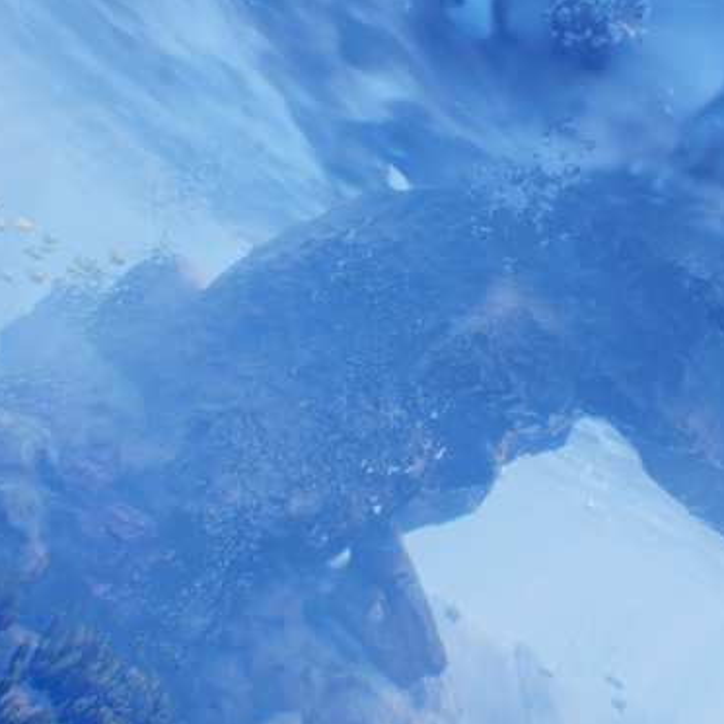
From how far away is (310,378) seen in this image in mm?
15623

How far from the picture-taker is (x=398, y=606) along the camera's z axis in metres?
13.6

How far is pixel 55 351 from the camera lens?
2290 cm

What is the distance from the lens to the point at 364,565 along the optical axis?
543 inches

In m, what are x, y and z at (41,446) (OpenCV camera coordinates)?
(-6.57, 1.67, 14.53)

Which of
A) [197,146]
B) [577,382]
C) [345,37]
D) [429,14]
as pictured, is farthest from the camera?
[197,146]

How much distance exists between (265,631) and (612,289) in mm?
9705

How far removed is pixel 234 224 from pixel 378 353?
64.6ft

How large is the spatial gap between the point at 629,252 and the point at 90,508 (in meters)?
12.3

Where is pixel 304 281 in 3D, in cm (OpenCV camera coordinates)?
(-137, -214, 1624)

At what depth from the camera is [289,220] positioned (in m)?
25.7

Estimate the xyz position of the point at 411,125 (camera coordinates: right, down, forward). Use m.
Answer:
(1.12, -5.18, 13.11)

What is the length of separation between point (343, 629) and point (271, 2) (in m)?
13.2

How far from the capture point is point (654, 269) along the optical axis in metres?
10.6

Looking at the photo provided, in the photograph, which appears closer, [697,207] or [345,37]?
[697,207]

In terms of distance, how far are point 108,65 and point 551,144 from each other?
689 inches

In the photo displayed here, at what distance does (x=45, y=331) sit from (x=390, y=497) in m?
14.8

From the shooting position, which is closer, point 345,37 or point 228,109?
point 345,37

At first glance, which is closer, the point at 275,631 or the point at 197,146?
the point at 275,631

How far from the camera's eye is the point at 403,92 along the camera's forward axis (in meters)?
12.2

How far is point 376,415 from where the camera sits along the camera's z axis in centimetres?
1382

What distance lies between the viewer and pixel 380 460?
13493 mm

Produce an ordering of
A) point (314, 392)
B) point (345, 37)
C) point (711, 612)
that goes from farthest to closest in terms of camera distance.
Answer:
point (711, 612), point (314, 392), point (345, 37)
